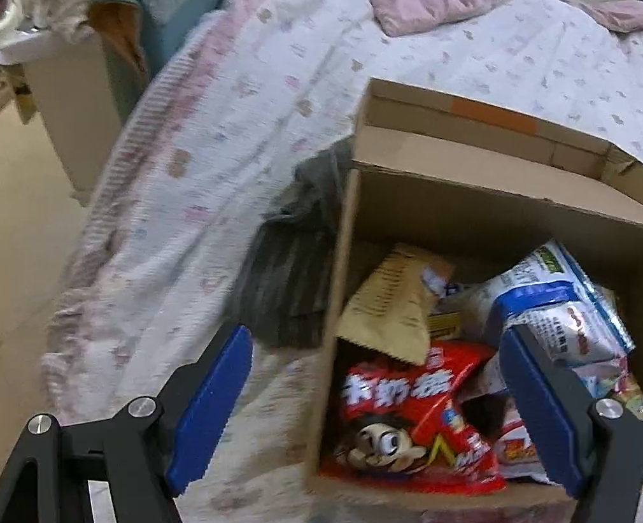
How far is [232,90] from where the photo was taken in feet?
1.25

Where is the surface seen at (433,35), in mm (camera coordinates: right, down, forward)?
(196, -410, 608)

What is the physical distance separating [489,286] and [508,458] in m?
0.11

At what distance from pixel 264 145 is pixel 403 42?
14.98 inches

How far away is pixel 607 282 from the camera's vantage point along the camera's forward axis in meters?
0.30

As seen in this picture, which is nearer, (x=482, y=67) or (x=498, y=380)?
(x=498, y=380)

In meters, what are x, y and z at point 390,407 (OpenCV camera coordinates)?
(0.036, 0.082, 0.206)

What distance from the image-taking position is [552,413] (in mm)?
72

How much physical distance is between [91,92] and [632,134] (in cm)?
94.9

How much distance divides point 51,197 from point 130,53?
969 millimetres

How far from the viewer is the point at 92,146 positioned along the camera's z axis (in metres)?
0.71

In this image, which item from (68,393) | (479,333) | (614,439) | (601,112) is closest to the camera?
(614,439)

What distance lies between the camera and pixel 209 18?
438mm

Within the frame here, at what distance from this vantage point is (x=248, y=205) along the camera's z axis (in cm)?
36.8

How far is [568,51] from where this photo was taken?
595 mm

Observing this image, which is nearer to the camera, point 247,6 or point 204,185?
point 204,185

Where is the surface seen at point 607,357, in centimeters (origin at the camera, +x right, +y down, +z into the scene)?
(15.9, 6.0, 17.5)

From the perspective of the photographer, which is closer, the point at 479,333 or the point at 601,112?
the point at 479,333

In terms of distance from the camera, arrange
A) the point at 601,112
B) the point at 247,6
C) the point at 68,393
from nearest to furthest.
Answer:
the point at 68,393 < the point at 247,6 < the point at 601,112

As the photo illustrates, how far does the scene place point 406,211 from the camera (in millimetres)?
254

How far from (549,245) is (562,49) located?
0.64m

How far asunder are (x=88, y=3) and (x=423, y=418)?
0.44 metres

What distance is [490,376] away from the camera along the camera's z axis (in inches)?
8.10
